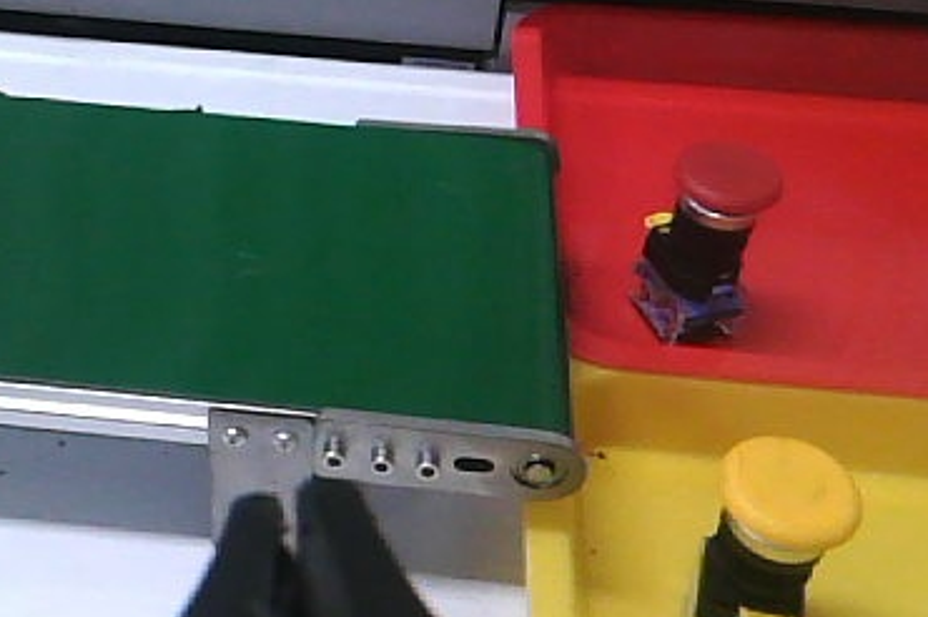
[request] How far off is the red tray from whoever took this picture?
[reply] Its depth is about 525 mm.
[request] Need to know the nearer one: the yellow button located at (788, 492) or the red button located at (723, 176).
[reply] The nearer one is the yellow button.
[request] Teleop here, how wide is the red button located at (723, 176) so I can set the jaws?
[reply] My estimate is 36 mm.
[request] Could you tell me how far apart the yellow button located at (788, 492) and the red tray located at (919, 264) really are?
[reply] 231 mm or so.
